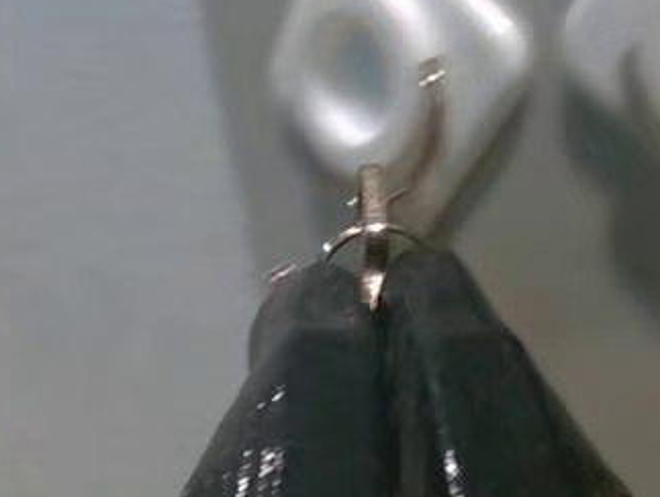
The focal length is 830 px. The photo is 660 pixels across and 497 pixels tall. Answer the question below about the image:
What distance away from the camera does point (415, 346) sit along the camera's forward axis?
7.9 cm

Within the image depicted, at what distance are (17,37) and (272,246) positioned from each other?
140mm

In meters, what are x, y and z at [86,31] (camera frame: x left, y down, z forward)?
(0.063, -0.056, 0.212)

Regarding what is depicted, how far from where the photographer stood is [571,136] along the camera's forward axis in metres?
0.102

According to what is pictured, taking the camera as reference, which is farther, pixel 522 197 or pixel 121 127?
pixel 121 127

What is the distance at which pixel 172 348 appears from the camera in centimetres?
22.0

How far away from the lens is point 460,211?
0.393 ft

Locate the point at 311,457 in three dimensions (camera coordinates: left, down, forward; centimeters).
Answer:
(0.2, 1.6, 6.5)

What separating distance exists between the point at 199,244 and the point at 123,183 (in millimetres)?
40

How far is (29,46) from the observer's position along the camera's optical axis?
0.814 feet

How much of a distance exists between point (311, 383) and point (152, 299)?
0.517 ft

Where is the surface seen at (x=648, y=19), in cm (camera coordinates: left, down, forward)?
(-3.2, -2.3, 8.5)

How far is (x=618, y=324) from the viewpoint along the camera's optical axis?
0.338 ft

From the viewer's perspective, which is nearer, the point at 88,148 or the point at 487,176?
the point at 487,176

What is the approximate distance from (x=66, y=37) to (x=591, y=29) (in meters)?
0.169

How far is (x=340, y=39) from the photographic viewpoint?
4.87 inches

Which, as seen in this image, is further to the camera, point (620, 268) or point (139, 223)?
point (139, 223)

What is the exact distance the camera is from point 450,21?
0.108 m

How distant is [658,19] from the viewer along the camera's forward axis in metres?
0.084

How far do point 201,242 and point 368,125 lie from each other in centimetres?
8.0

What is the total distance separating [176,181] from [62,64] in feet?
0.216
